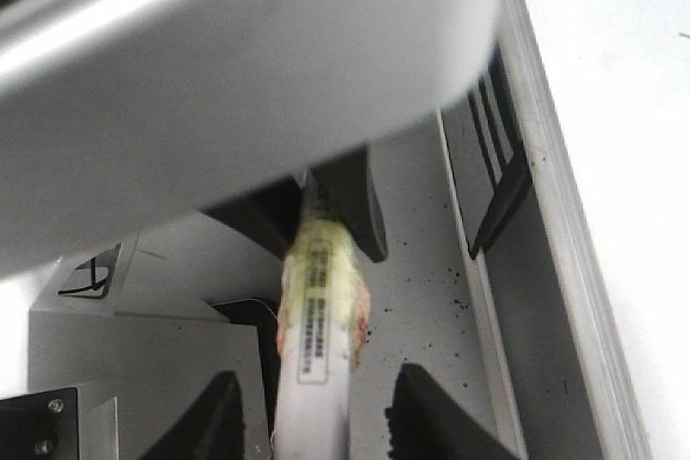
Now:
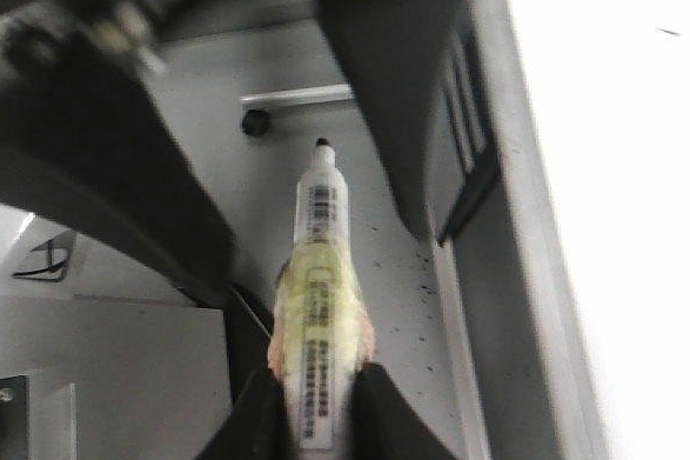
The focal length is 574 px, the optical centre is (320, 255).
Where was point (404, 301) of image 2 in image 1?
[437, 315]
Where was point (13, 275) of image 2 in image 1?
[59, 293]
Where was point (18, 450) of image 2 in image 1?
[69, 459]
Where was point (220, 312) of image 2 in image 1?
[254, 328]
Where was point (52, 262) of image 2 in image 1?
[95, 280]
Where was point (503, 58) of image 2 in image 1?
[530, 70]
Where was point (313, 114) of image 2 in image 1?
hidden
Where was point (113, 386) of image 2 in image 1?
[153, 400]
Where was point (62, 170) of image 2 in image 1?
moved
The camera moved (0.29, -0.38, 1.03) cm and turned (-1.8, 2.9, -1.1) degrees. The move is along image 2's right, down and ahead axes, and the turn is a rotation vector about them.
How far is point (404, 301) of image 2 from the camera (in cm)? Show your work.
Match in image 1: (437, 315)
Lens distortion: small
Without the rotation = (437, 315) rotated by (1.8, -2.9, 1.1) degrees = (406, 298)
Parallax in y = 298 - 301 = -3 px, too small to triangulate
Depth by eye ≈ 111.6 cm
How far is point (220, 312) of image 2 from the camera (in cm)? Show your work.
Match in image 1: (254, 328)
Lens distortion: small
Without the rotation = (254, 328) rotated by (1.8, -2.9, 1.1) degrees = (223, 309)
Parallax in x = 223 - 220 = 3 px, too small to triangulate
Depth by eye ≈ 94.5 cm
